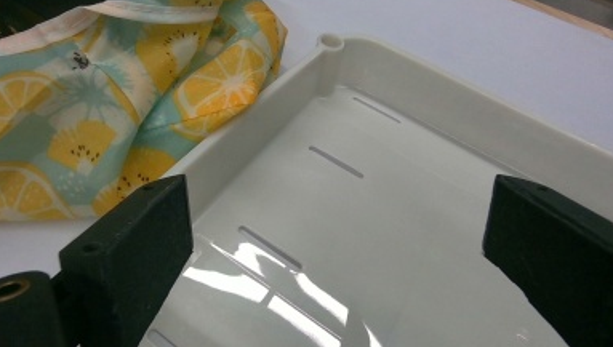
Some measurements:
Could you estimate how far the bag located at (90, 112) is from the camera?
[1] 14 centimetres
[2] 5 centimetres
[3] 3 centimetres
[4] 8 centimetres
1
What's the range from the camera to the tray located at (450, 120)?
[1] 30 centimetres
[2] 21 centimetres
2
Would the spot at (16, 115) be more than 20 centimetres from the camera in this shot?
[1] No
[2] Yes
1
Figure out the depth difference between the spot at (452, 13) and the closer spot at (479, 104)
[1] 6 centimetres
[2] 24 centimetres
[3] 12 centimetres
3
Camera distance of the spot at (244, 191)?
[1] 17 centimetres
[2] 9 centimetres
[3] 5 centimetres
1
